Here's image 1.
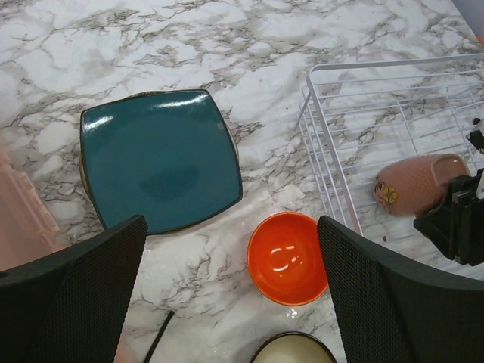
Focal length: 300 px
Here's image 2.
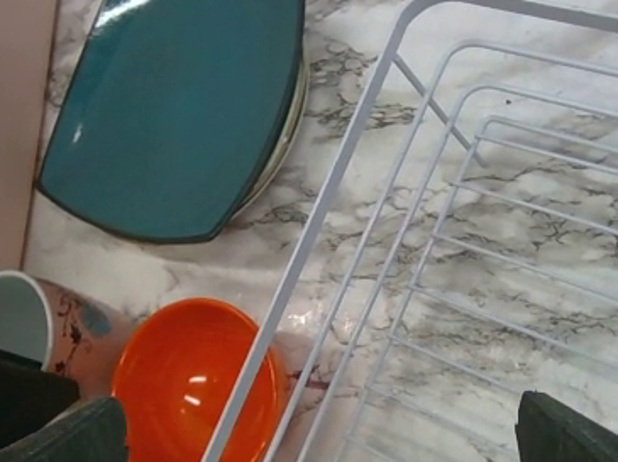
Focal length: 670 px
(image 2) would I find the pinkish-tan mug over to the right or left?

Left.

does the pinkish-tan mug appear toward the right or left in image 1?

Right.

